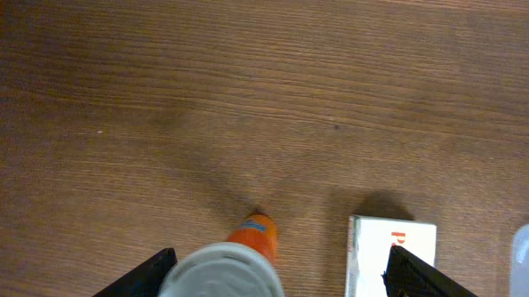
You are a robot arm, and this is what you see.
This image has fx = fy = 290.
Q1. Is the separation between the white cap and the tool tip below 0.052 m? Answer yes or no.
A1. Yes

